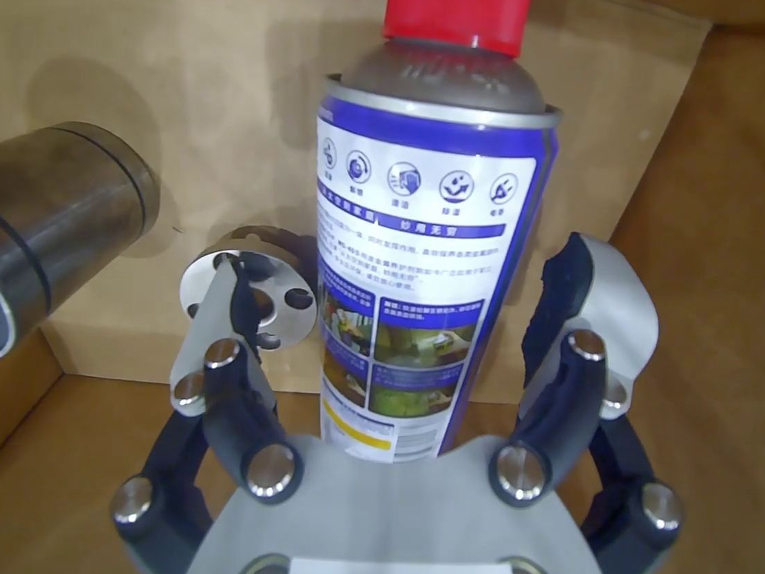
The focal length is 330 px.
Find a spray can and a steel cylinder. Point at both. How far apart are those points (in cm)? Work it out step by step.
Spray can: pixel (437, 145), depth ≈ 6.2 cm
Steel cylinder: pixel (67, 196), depth ≈ 9.1 cm
Gap in the image plane ≈ 10.7 cm
Depth gap = 9.1 − 6.2 = 2.9 cm
Straight-line distance = √(gap in the image plane² + depth gap²) = √(10.7² + 2.9²) = 11.1 cm
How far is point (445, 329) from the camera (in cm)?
8.7
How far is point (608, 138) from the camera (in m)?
0.125
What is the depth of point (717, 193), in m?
0.111
